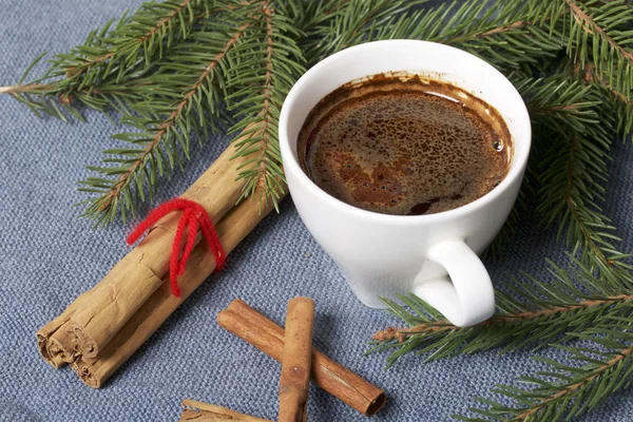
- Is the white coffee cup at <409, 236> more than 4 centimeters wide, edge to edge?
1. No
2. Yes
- 2
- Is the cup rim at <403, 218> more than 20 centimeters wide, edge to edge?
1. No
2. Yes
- 1
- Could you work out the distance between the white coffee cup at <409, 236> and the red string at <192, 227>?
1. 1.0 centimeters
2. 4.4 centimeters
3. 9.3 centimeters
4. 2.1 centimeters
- 3
